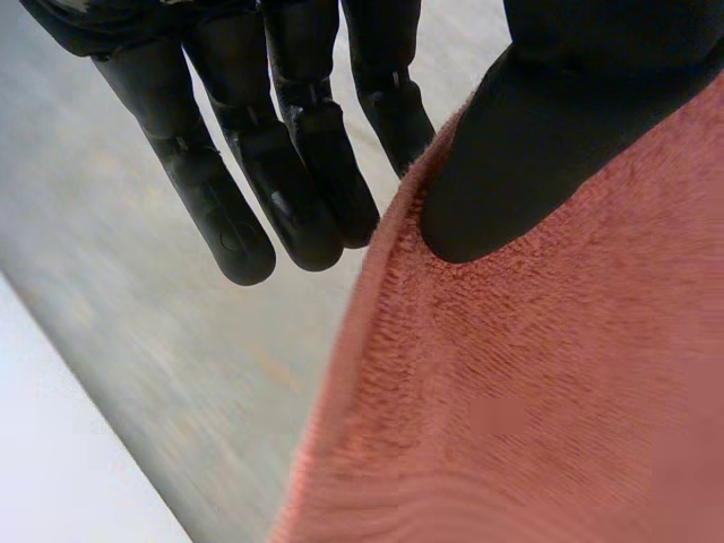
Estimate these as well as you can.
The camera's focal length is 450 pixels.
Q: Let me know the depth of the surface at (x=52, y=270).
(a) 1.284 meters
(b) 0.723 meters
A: (b) 0.723 meters
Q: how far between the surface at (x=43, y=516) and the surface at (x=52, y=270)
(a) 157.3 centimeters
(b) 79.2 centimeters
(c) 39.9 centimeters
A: (c) 39.9 centimeters
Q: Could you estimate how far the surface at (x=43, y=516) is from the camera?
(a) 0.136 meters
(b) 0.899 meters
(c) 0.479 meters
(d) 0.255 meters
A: (c) 0.479 meters
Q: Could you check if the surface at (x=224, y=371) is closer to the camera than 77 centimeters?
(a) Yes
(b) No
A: (a) Yes
